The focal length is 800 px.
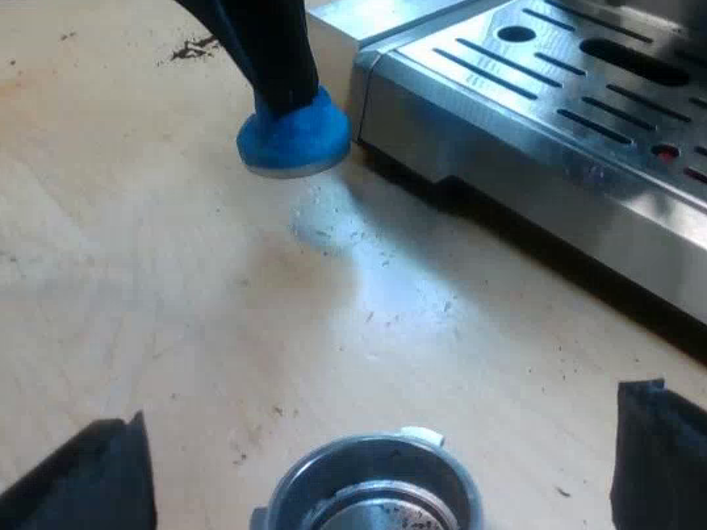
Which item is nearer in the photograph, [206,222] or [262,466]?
[262,466]

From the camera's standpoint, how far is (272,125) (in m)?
0.336

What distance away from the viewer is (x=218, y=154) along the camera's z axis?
43.5cm

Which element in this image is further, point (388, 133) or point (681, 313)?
point (388, 133)

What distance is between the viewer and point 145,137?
1.480 ft

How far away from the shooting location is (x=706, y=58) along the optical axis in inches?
14.51

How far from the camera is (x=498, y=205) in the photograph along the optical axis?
352mm

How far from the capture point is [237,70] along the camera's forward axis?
0.508 metres

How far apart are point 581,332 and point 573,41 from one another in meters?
0.150

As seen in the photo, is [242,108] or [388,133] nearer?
[388,133]

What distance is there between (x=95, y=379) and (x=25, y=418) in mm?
28

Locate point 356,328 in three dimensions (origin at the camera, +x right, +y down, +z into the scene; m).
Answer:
(0.001, 0.026, 0.329)

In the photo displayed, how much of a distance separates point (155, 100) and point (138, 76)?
0.118ft

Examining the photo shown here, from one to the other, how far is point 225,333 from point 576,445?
0.144 m

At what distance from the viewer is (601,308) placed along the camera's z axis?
0.330 metres

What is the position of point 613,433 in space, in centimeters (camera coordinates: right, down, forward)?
(9.2, 5.9, 28.2)

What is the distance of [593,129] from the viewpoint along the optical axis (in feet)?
1.083

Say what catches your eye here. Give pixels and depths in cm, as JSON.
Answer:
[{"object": "metal holder", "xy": [372, 510], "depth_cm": 25.0}, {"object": "tamper", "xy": [295, 136], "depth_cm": 33.6}, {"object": "espresso machine", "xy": [549, 122], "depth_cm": 33.3}, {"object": "wooden table", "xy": [90, 280], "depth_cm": 36.1}]
